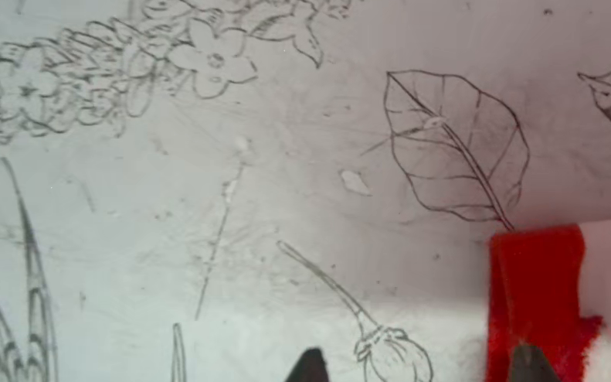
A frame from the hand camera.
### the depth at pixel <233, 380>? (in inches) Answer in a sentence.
Its depth is about 6.5in.

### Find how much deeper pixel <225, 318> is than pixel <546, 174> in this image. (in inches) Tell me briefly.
About 1.2in further away.

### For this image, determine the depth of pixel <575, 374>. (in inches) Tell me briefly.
5.2in from the camera.

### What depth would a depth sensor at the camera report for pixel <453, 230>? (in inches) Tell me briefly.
Somewhere near 5.5in.

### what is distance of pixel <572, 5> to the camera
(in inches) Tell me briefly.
Depth: 4.6in.

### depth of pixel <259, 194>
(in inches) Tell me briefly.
Roughly 5.9in from the viewpoint.

